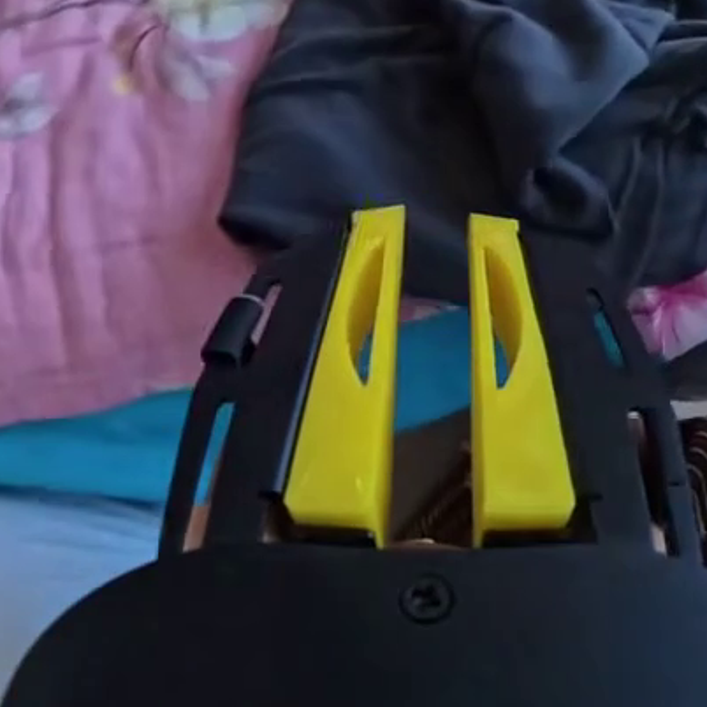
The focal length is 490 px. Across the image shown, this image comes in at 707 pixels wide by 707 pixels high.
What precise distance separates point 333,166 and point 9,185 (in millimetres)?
178

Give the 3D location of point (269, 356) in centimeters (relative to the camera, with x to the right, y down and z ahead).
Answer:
(-1.5, 0.1, 8.8)

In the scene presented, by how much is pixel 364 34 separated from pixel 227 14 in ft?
0.282

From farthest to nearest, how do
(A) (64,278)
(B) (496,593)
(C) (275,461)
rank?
(A) (64,278) → (C) (275,461) → (B) (496,593)

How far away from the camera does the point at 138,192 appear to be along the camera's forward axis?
0.763 feet

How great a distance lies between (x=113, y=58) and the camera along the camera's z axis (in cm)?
23.5

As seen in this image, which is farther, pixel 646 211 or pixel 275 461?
pixel 646 211

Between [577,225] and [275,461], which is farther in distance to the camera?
[577,225]

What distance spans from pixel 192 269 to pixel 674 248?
11.35 inches

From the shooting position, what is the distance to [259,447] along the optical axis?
77mm

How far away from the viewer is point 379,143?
0.240 meters

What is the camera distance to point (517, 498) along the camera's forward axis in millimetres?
67

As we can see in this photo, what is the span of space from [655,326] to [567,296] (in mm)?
275

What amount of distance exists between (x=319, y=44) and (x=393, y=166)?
0.272ft

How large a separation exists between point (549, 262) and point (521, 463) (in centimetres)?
4.6

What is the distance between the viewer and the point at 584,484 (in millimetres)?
66

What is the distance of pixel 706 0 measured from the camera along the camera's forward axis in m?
0.247

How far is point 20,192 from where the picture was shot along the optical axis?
0.740ft

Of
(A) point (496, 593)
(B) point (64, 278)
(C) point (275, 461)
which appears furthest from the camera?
(B) point (64, 278)

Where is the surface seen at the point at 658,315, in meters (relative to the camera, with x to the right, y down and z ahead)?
(0.213, -0.017, 0.305)

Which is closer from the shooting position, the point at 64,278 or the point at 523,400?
the point at 523,400

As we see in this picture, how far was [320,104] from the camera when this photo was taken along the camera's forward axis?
23.8 cm

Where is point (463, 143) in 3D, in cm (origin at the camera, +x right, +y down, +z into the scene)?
(5.8, -11.1, 24.2)
